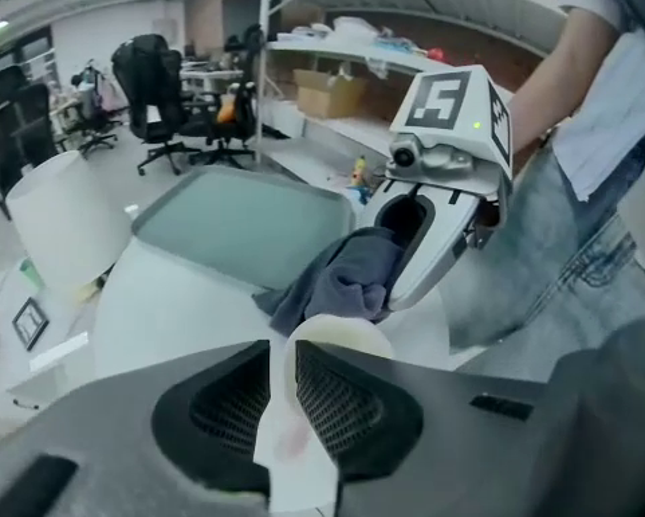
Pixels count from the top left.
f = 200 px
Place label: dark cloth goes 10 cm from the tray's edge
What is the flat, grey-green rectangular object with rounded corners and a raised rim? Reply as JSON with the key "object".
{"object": "tray"}
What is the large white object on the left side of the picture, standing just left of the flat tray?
It looks like a white lampshade.
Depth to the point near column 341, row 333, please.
129 millimetres.
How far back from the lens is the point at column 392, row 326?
Estimated at 256 millimetres.
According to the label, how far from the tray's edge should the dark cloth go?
10 cm
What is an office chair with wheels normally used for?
It is used for sitting at a desk while being able to roll and swivel around.
